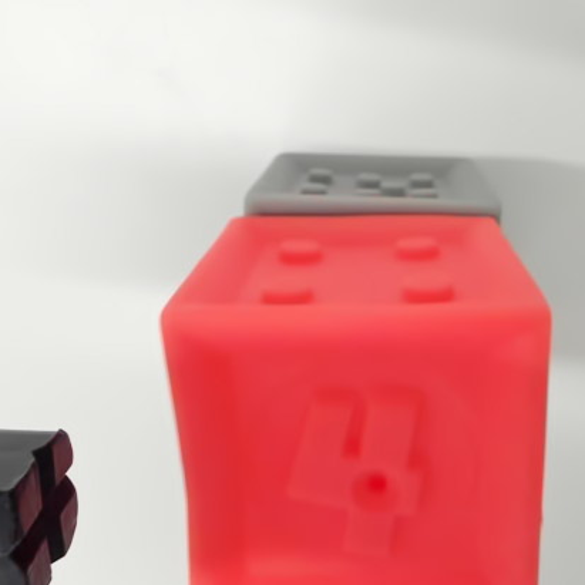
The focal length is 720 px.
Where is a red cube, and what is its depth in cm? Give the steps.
Position in the image: (357, 360)
Edges: (177, 409), (545, 409)
Apparent size = 545 - 177 = 368 px
True size: about 5.3 cm
Distance from the camera = focal length * true size / apparent size = 720 * 5.3 / 368 = 10.4 cm
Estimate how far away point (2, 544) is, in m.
0.091
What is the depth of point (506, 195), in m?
0.203
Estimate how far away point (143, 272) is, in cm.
21.1
